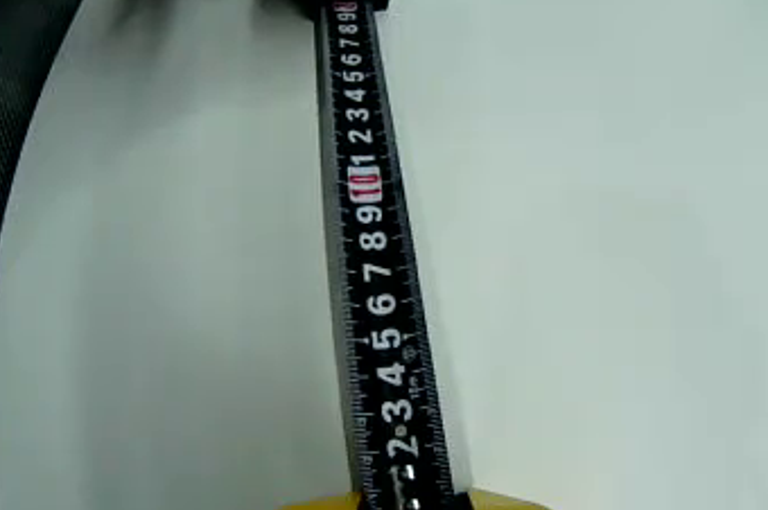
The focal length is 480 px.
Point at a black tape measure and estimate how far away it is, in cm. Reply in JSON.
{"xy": [389, 380], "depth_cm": 12.4}
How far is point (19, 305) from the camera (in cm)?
15.1
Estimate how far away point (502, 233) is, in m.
0.154
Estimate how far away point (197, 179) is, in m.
0.167
